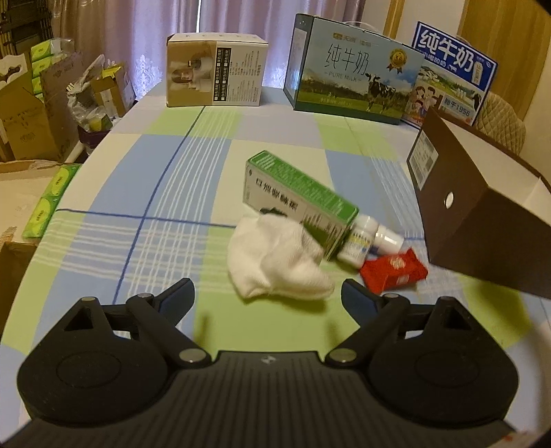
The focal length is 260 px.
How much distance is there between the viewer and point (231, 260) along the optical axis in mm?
209

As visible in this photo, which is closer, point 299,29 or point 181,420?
point 181,420

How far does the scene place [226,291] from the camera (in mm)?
210

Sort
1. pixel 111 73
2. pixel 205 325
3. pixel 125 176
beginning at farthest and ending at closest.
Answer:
pixel 111 73
pixel 125 176
pixel 205 325

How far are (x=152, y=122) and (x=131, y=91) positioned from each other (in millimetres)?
697

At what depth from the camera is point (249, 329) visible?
18.9 cm

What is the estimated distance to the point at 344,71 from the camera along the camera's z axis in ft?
1.415

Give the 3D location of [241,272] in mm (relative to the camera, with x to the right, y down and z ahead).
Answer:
(-22, 41, 199)

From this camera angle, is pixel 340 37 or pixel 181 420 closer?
pixel 181 420

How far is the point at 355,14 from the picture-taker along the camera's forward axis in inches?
38.20

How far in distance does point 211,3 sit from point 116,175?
1.236 metres

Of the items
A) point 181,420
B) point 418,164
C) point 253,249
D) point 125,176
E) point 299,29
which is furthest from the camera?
point 299,29

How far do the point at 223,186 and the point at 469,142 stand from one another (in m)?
0.435

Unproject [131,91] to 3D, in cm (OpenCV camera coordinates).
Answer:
(-57.1, -53.5, 86.2)

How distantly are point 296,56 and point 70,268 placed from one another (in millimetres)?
516

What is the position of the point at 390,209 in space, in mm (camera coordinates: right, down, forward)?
(163, -15, 317)

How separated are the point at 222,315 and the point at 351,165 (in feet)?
0.958

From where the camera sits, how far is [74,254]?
20.2cm

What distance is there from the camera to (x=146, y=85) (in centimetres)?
123.0

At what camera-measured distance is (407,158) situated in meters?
0.414

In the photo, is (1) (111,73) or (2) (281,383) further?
(1) (111,73)

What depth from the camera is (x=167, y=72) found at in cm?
37.5

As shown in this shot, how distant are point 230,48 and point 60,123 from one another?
814 millimetres
